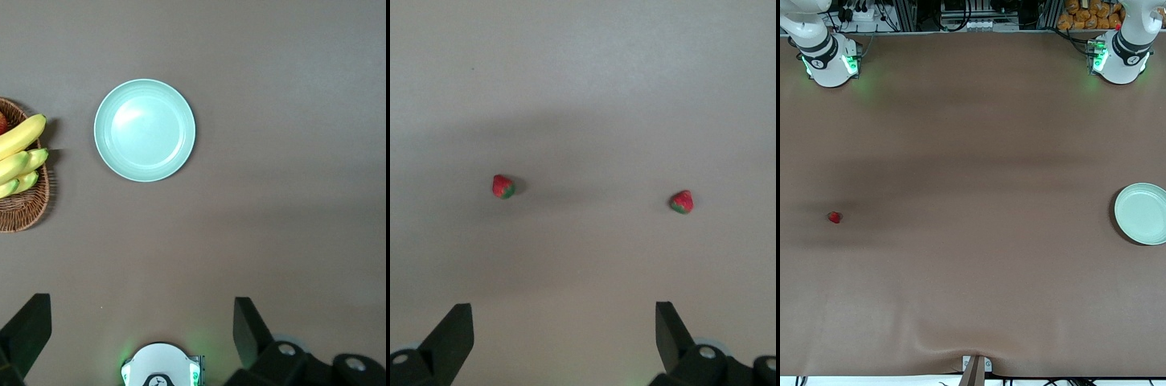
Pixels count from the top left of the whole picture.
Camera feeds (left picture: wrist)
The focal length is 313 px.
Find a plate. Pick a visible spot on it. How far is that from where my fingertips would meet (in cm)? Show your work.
Where the fingertips would meet: pixel (143, 314), depth ≈ 16.4 cm
Plate: pixel (144, 129), depth ≈ 63.0 cm
Forward = object depth - fingertip depth = 63.0 - 16.4 = 46.6 cm
Right of the fingertips ≈ -2.6 cm
Down from the fingertips ≈ -19.7 cm
Straight-line distance = √(forward² + right² + down²) = √(46.6² + (-2.6)² + (-19.7)²) = 50.7 cm
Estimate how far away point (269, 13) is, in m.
0.584
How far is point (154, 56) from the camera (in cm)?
60.3
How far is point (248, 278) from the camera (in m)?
0.702
